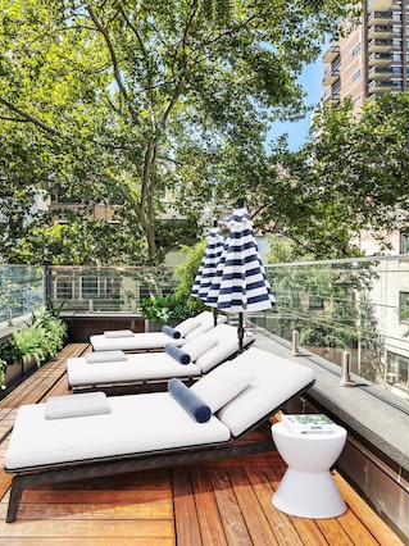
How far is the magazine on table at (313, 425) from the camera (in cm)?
271.0
